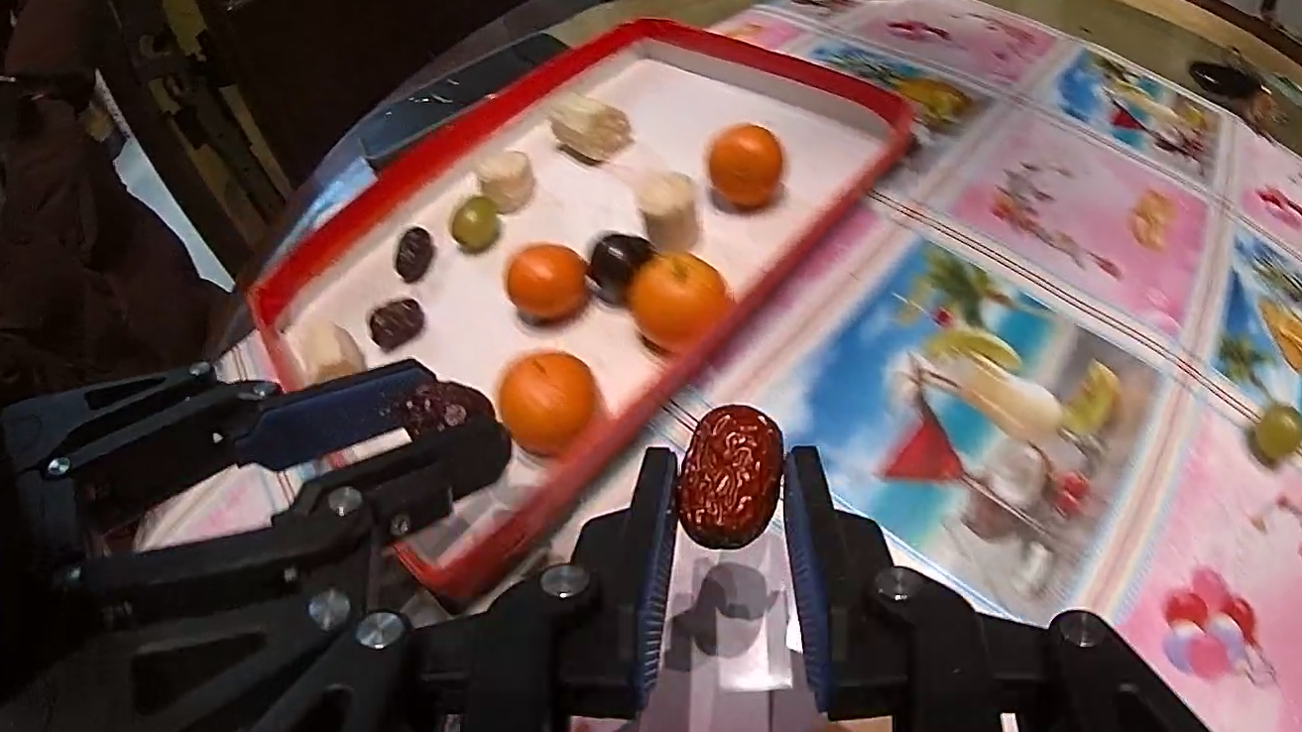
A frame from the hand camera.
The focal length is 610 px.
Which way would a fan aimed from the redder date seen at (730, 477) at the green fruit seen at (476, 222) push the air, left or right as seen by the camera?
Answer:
Left
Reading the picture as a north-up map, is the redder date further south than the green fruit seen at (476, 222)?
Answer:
Yes
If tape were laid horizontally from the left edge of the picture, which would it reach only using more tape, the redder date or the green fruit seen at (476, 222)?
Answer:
The redder date
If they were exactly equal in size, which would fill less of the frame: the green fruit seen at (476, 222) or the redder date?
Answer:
The green fruit
